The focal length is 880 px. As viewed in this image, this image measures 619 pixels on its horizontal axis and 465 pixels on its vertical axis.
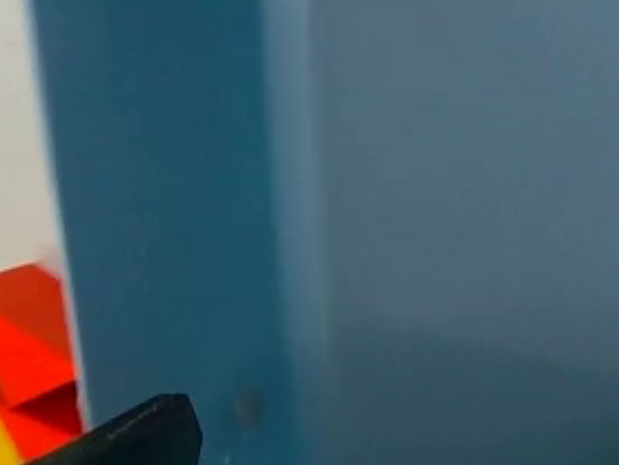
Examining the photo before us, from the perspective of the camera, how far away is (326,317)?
0.094 metres

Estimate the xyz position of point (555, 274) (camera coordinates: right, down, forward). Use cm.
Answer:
(3.1, 0.5, 10.7)

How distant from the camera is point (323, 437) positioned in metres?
0.097

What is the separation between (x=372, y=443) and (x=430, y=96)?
0.129 ft

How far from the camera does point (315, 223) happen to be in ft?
0.304

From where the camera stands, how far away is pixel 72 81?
0.155 metres

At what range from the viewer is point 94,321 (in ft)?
0.533

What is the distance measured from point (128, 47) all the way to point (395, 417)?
8.9 centimetres

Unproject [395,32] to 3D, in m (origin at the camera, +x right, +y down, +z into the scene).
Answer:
(0.009, -0.021, 0.092)

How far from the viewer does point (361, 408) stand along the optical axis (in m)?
0.097

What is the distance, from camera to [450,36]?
95 millimetres

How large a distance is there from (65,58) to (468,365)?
8.9 cm

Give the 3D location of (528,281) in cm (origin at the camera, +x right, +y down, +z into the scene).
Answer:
(2.7, 0.6, 10.5)

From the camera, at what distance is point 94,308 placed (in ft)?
0.532

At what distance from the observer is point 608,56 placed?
0.349 feet
